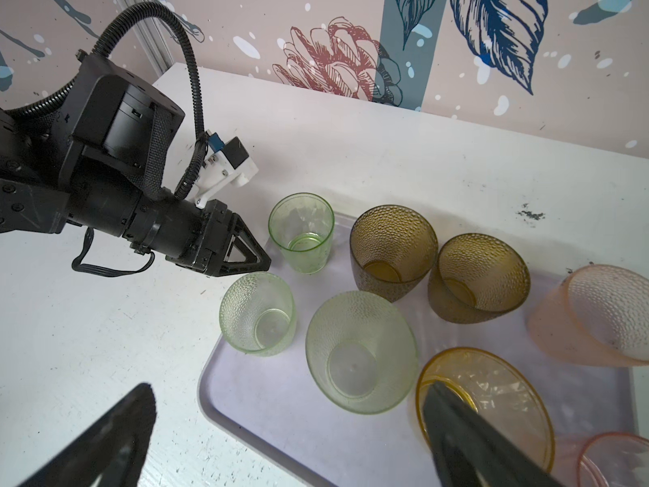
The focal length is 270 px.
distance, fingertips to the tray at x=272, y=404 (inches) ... 8.9
